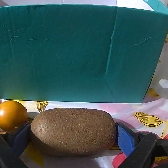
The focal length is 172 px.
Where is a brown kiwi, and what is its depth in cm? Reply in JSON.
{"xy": [73, 130], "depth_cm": 11.4}
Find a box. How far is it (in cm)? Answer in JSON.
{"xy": [37, 57], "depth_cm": 14.4}
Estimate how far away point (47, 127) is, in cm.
11.5
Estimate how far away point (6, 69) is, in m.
0.154
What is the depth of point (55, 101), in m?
0.185
